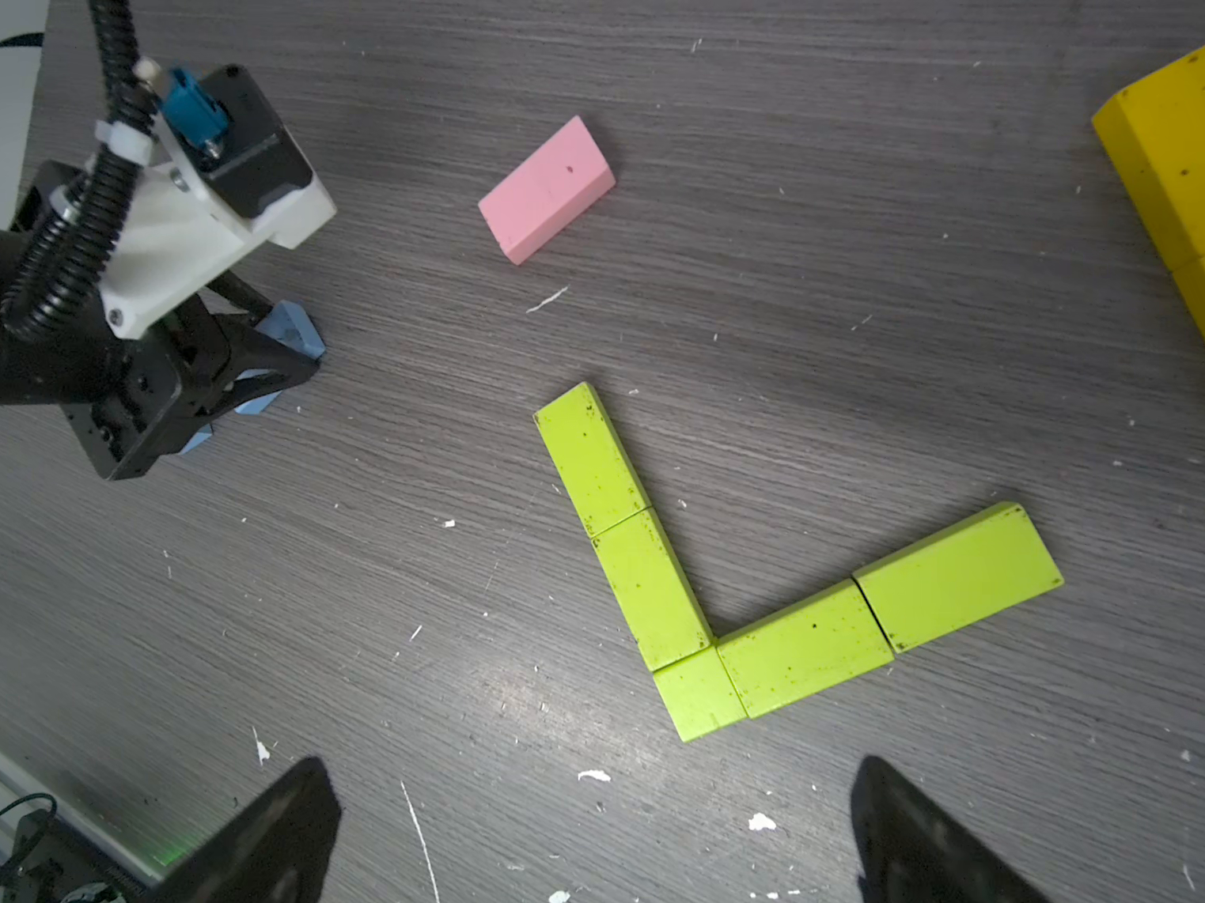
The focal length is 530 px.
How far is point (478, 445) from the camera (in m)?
0.273
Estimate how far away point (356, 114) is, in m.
0.300
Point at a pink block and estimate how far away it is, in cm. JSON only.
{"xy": [561, 179], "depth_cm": 24.2}
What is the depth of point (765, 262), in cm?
23.1
